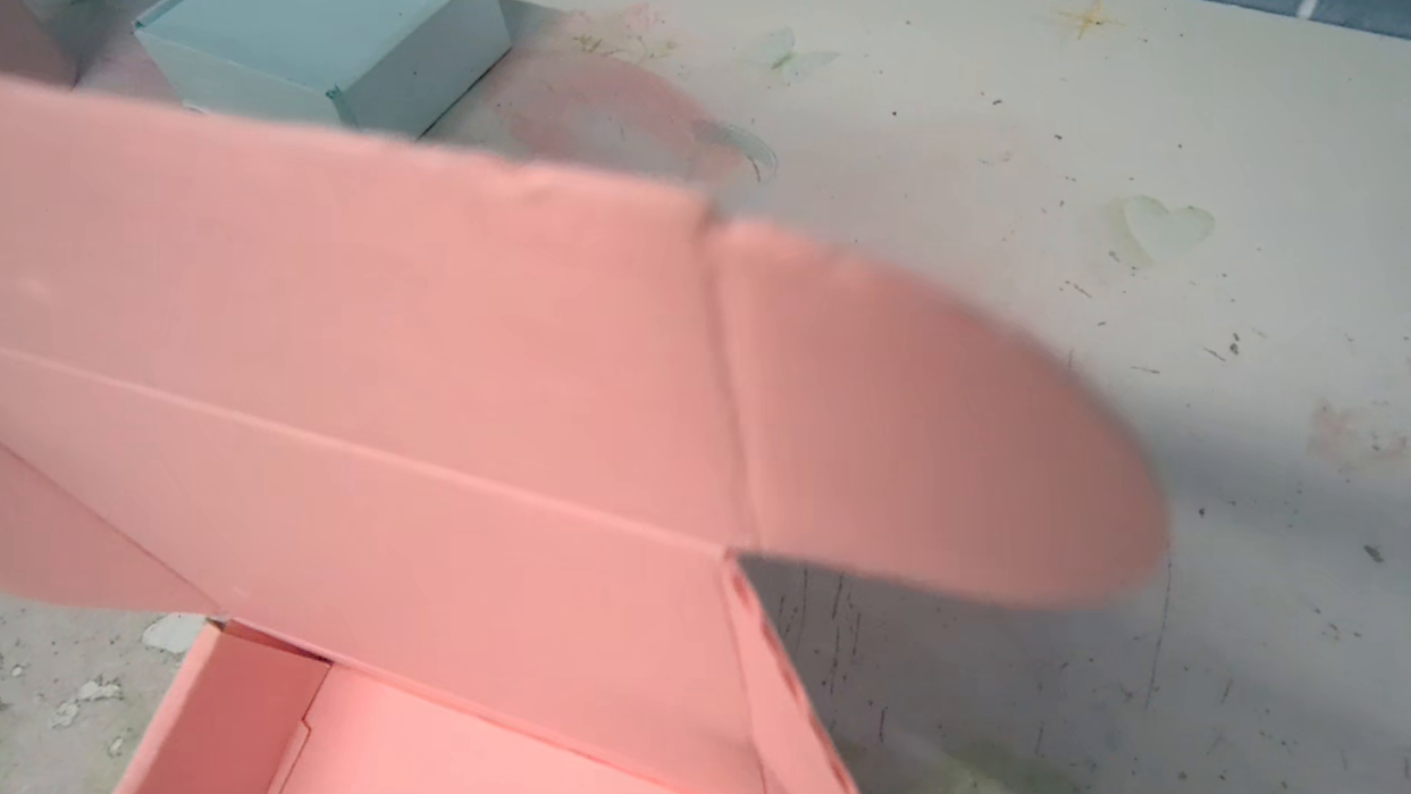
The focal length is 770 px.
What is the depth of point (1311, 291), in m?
0.284
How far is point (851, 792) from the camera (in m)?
0.075
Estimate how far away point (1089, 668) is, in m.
0.224
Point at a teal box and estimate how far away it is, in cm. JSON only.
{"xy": [328, 28], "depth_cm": 37.0}
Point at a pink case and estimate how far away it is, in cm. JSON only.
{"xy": [419, 407], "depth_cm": 7.2}
